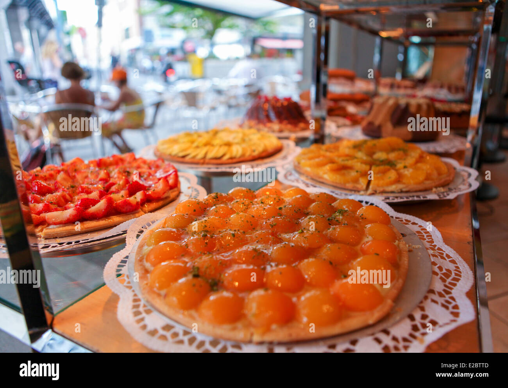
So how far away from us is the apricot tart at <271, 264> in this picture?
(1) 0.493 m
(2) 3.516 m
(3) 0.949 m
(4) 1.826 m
1
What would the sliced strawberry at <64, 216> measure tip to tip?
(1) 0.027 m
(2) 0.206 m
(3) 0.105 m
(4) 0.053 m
4
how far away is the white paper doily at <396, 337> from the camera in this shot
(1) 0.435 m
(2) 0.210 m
1
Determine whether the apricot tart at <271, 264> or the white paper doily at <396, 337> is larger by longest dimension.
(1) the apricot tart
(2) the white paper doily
2
